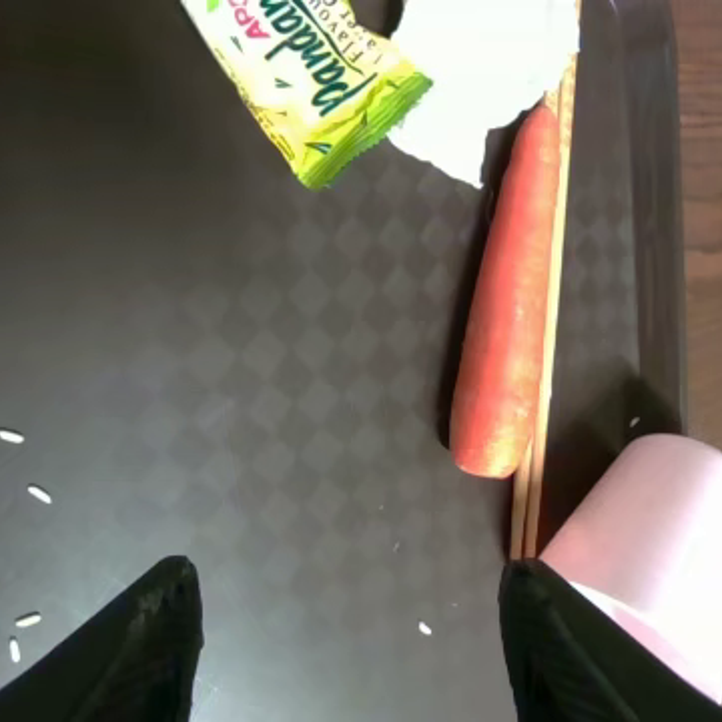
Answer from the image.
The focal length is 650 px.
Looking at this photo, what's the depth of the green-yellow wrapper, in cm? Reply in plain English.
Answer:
The depth is 21 cm.
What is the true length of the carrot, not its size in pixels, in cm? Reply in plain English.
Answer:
Around 14 cm long.
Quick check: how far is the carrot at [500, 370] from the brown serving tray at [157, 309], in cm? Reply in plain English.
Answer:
Somewhere around 12 cm.
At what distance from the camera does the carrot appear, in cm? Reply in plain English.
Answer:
Depth: 23 cm.
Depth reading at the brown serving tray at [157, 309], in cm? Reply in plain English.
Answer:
Maybe 19 cm.
